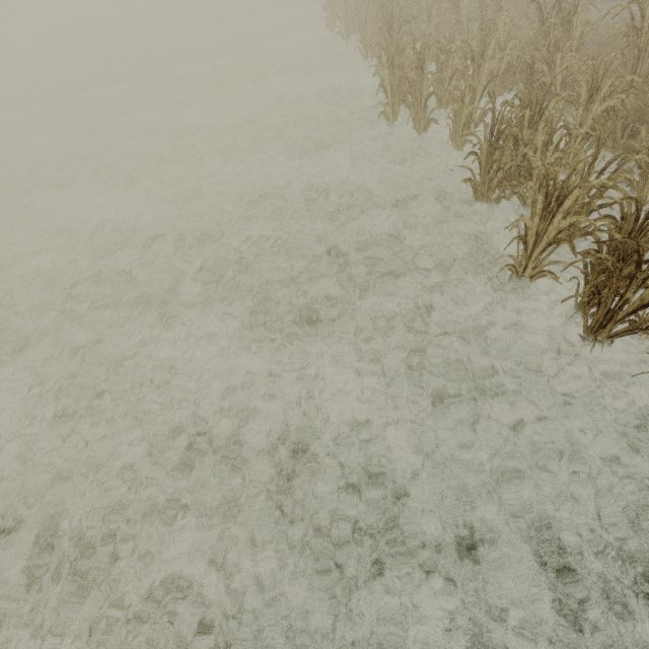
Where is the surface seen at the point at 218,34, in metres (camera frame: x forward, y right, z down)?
(18.11, -5.91, -16.16)

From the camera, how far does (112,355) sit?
5570mm

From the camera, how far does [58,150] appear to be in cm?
1259

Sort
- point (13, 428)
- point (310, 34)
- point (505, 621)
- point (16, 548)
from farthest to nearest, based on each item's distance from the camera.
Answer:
point (310, 34) > point (13, 428) > point (16, 548) > point (505, 621)

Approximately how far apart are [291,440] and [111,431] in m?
2.76

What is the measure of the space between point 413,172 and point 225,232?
4.13 m

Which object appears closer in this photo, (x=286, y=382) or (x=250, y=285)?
(x=286, y=382)

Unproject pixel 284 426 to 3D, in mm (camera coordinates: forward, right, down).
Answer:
(4156, -513, 1305)

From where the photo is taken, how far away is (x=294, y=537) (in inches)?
135

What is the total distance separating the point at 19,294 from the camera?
23.9 feet

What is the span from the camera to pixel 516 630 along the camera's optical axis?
269 cm

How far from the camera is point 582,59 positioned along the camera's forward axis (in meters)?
5.94

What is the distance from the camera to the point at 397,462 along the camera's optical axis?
3621 mm

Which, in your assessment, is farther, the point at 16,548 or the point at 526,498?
the point at 16,548

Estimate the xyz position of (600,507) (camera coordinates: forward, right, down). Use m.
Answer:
(3.02, 2.57, 1.70)

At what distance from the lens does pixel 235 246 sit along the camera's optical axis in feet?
21.6

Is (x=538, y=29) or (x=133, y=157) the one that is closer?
(x=538, y=29)

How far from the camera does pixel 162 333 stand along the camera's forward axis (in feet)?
18.4

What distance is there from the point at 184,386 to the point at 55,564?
2.39 metres

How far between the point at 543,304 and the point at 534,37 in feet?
18.4

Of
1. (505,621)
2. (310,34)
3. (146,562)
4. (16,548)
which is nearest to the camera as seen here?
(505,621)

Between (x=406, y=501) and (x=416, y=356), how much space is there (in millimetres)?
1736

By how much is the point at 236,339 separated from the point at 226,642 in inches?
138
